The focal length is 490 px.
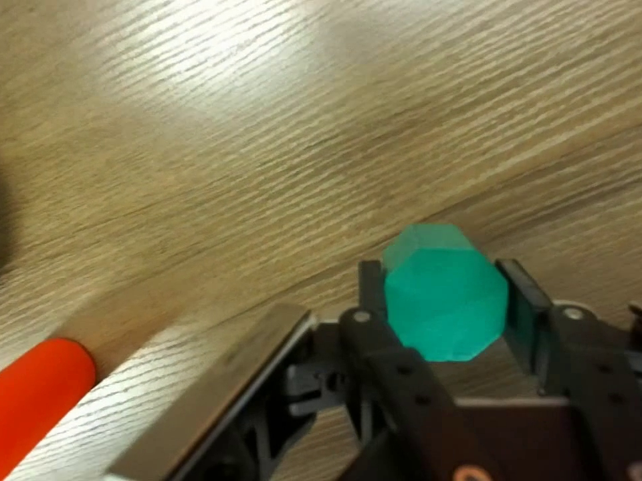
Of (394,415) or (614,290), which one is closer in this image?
(394,415)

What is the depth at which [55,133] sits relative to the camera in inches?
9.39

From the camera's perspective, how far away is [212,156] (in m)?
0.228

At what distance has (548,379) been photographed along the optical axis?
12.3 centimetres

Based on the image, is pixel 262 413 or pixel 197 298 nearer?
pixel 262 413

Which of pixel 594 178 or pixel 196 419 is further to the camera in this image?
pixel 594 178

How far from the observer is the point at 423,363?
9.8 centimetres

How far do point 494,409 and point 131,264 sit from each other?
20.2 centimetres

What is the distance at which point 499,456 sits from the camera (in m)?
0.079

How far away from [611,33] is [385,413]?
0.607 ft

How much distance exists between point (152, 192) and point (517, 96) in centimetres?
17.0

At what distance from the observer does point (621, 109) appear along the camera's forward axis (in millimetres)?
195

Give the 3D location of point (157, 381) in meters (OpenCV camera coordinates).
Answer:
(-0.084, 0.073, 0.262)

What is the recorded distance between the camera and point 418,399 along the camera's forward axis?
0.087m

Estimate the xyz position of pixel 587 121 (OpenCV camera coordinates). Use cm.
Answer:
(11.2, -5.0, 19.8)

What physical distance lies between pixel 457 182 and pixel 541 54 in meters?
0.062

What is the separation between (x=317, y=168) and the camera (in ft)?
0.728
